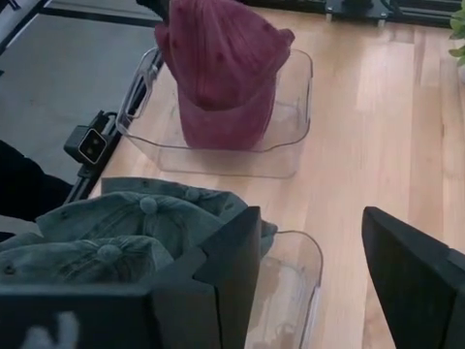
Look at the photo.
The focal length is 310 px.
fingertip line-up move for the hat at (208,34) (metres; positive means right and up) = (-0.092, 0.079)
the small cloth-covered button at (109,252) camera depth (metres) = 0.239
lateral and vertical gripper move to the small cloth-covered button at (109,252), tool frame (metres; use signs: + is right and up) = (-0.139, -0.086)
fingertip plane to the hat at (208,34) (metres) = 0.306
